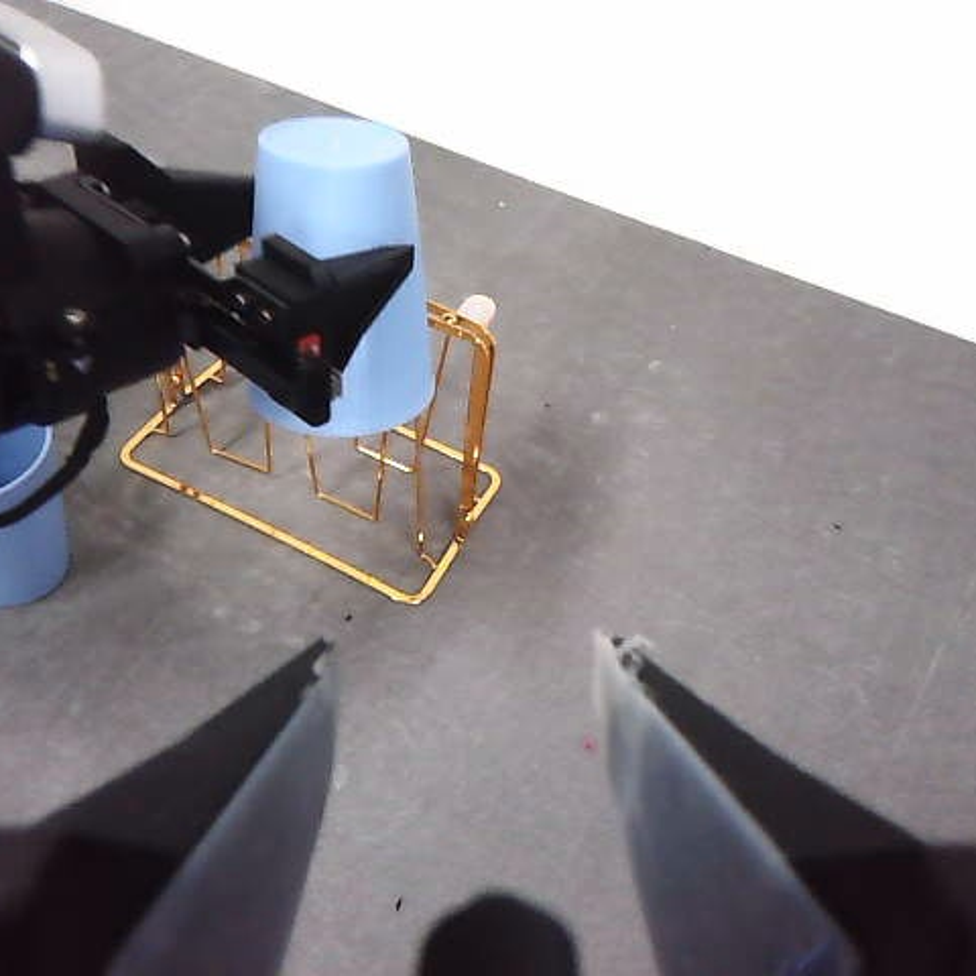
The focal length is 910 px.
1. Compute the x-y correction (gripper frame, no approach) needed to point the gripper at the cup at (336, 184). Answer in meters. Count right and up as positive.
[-0.050, 0.055]
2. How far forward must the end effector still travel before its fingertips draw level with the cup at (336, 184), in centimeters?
21.5
